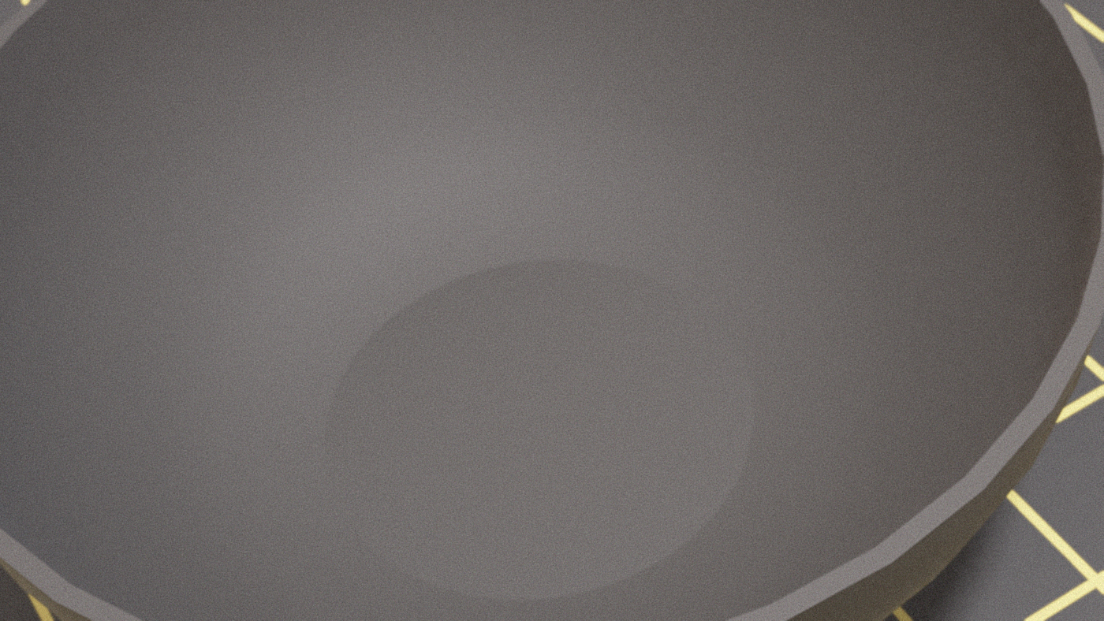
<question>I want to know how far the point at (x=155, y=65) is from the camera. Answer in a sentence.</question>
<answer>Seen from the camera, the point at (x=155, y=65) lies at a depth of 369 mm.</answer>
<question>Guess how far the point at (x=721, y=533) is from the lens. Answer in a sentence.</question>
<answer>The point at (x=721, y=533) has a depth from the camera of 336 mm.</answer>
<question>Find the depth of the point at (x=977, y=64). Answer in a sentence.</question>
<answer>In this image, the depth of the point at (x=977, y=64) is roughly 342 mm.</answer>
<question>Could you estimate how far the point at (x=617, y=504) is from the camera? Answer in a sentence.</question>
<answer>The distance from the camera to the point at (x=617, y=504) comes out to 343 mm.</answer>
